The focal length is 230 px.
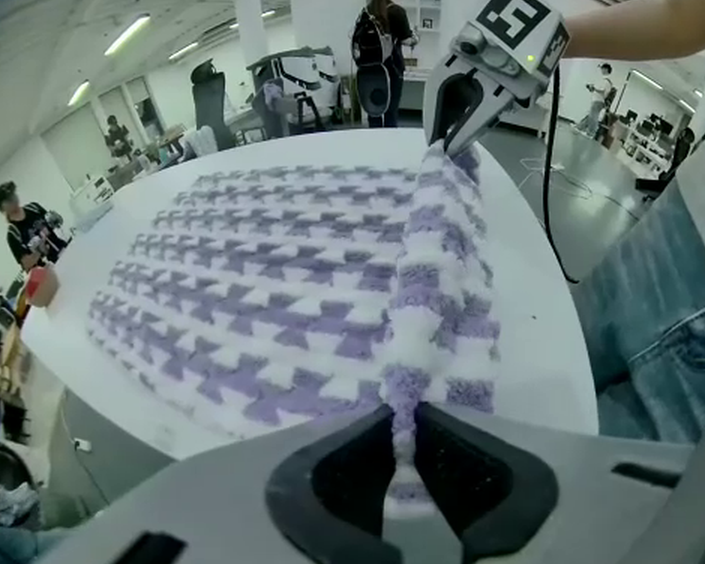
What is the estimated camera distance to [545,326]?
0.469 ft

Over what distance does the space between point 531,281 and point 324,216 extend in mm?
235

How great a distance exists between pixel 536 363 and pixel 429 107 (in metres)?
0.29

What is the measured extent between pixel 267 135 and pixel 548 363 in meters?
3.03

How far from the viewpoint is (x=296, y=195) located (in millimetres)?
310

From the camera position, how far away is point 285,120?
2188 mm

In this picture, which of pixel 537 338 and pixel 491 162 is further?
pixel 491 162

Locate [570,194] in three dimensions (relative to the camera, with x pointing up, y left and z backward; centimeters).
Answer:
(109.3, -247.2, -180.5)

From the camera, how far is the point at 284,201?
1.000 ft

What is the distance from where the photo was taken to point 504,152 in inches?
97.26

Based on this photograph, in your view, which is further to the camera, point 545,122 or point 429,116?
point 545,122

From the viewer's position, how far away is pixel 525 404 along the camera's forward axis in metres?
0.11

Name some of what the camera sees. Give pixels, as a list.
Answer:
- towel (279, 287)

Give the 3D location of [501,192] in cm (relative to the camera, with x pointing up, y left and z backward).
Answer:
(13.0, -20.4, -26.4)

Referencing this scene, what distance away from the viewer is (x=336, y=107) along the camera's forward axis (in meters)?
3.24

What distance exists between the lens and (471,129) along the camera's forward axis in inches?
7.76

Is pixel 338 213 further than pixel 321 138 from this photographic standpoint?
No

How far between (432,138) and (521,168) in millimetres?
3031
